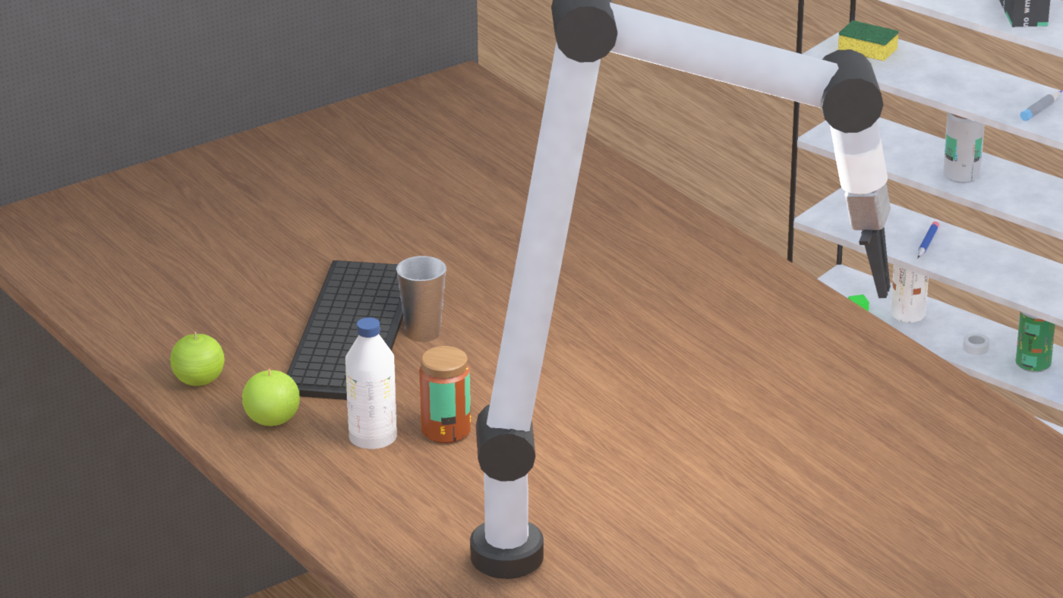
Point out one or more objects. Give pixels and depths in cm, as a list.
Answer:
- keyboard (338, 321): 417.5 cm
- cup (421, 296): 410.9 cm

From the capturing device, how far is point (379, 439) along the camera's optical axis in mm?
3915

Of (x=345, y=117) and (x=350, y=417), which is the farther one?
(x=345, y=117)

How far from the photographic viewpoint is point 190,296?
4.271 m

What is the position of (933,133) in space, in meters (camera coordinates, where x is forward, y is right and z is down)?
(6.664, 0.916, -0.378)

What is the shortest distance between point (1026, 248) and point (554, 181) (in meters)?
2.988

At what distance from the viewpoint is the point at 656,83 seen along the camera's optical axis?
6.895 m

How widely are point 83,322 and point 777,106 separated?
289.0 cm

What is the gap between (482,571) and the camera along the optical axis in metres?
3.668

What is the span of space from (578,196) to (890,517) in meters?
0.956

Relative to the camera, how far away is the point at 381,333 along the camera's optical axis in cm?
414.4

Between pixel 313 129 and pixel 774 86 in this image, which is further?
pixel 313 129

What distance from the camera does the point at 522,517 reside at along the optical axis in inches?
143.53

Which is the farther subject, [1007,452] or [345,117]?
[345,117]

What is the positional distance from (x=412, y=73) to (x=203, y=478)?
778mm

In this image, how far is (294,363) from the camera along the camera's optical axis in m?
4.081

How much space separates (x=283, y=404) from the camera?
3932 millimetres

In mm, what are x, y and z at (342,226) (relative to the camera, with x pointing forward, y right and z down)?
(4448, -287, -110)
